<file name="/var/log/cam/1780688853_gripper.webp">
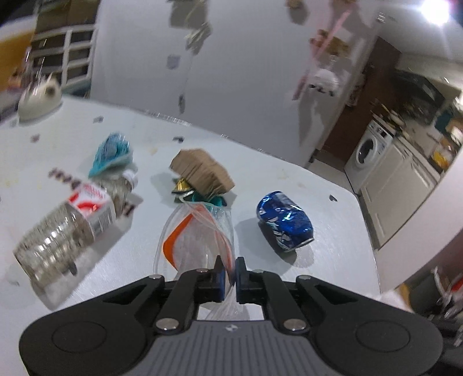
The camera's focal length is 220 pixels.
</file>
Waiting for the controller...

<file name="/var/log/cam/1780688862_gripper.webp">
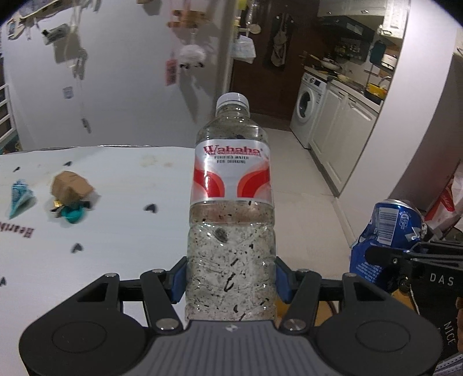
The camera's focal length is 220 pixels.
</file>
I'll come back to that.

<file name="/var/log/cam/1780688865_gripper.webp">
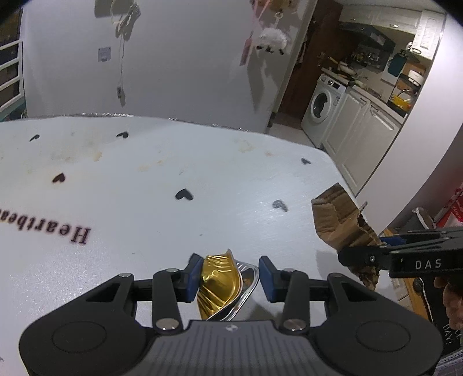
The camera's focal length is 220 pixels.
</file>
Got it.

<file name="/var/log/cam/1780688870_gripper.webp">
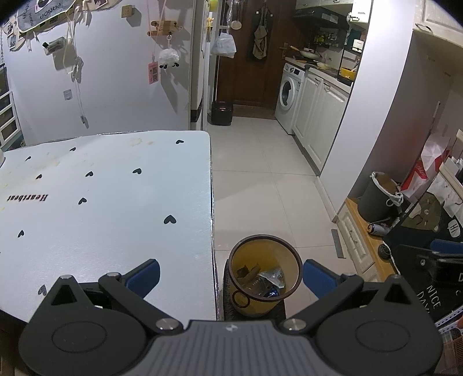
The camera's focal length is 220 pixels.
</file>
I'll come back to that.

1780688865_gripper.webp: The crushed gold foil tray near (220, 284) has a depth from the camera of 5.2 inches.
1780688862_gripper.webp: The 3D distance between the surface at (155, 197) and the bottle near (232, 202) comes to 14.7 inches.
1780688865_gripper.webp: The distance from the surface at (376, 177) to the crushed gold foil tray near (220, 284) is 68.2 inches.
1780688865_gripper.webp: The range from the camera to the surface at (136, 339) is 2.0 inches.
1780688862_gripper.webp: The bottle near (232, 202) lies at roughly 4.8 inches from the camera.
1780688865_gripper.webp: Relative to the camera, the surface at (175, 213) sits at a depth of 11.9 inches.
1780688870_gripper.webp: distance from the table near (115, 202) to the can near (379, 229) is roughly 53.6 inches
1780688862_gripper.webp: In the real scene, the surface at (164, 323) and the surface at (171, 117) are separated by 35.0 inches, point to point.
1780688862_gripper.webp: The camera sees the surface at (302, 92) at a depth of 88.4 inches.
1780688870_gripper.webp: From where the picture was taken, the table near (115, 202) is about 18.7 inches away.
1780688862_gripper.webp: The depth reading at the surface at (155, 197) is 17.9 inches.
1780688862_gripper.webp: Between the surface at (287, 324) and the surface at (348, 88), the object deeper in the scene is the surface at (348, 88).
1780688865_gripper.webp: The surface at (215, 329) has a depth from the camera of 2.3 inches.
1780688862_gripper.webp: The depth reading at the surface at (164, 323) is 2.4 inches.
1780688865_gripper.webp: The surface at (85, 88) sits 23.9 inches from the camera.
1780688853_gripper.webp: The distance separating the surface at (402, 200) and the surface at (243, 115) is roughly 61.1 inches.
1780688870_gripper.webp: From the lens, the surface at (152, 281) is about 4.9 inches away.
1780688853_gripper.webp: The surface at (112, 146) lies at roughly 13.7 inches from the camera.
